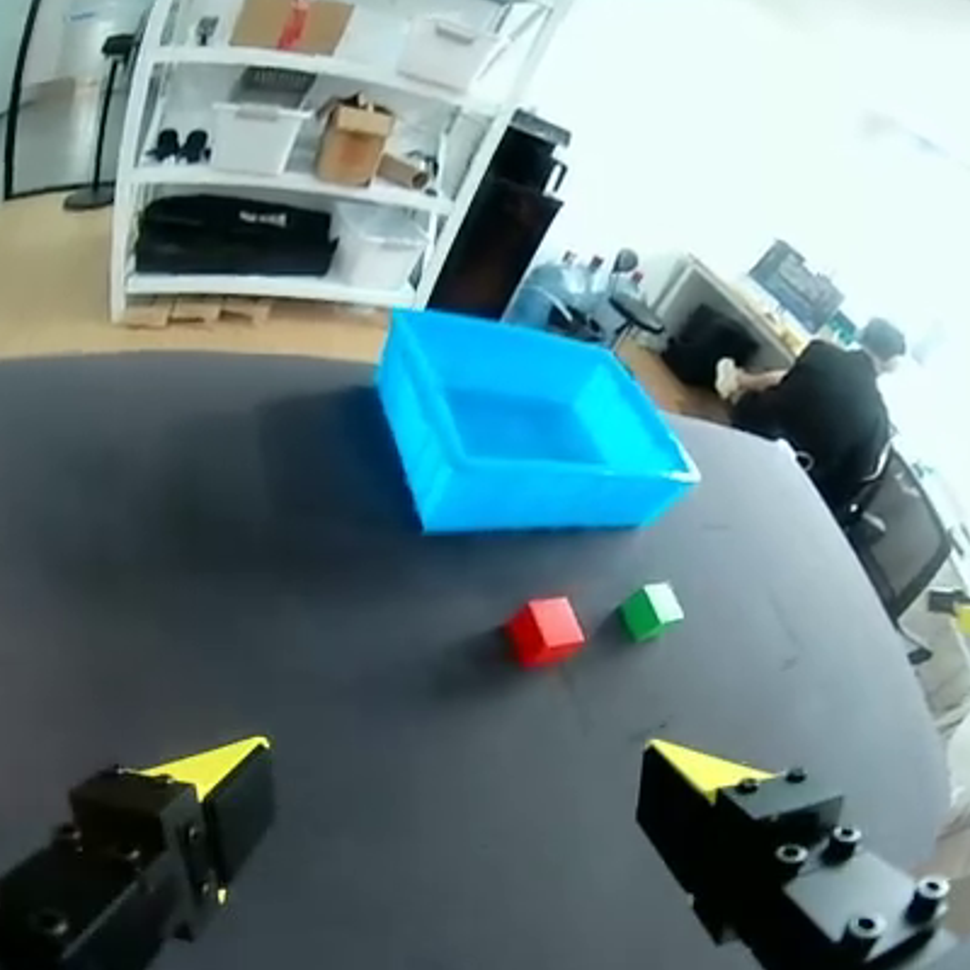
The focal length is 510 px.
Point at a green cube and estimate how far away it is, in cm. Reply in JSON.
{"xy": [651, 609], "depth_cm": 33.2}
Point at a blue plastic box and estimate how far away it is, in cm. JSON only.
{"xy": [525, 430], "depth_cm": 43.1}
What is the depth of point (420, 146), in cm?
147.3
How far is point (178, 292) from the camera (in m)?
1.387
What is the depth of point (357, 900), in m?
0.191
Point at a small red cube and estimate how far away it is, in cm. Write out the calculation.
Position in the image: (546, 634)
Opposite edges: (512, 644), (577, 617)
Size in pixels = √((577 - 512)² + (644 - 617)²) = 70 px
Real size ≈ 4.2 cm
Depth = focal length · real size / size in pixels = 510 · 4.2 / 70 = 30.6 cm
